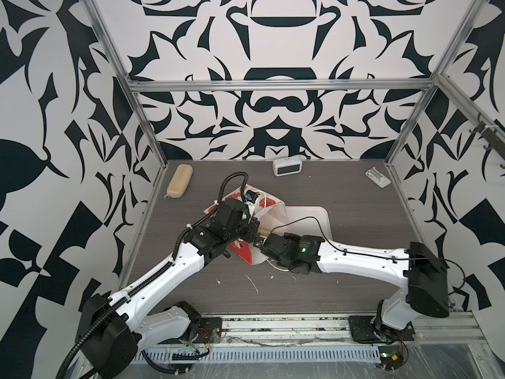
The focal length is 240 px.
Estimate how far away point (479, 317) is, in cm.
76.9
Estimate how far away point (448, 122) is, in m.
0.885
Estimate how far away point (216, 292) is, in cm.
84.0
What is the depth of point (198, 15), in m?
0.783
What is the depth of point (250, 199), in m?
0.691
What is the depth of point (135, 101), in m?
0.990
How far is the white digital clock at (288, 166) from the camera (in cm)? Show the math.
Edges: (272, 168), (303, 164)
Physical size ~ 15.2 cm
Size in the image = sqrt((303 - 272)**2 + (168 - 164)**2) = 31 px
Distance = focal length * physical size / size in the image = 240 * 15.2 / 31 = 117.7 cm
